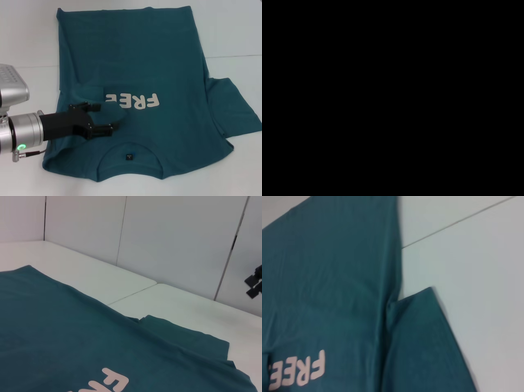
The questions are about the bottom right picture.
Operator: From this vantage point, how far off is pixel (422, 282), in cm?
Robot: about 39.8 centimeters
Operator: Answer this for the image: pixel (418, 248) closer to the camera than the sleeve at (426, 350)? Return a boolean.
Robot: false
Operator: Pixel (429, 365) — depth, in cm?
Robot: about 33.7 centimeters
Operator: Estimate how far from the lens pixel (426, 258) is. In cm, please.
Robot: about 41.5 centimeters
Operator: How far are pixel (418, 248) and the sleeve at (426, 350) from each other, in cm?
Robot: about 18.1 centimeters
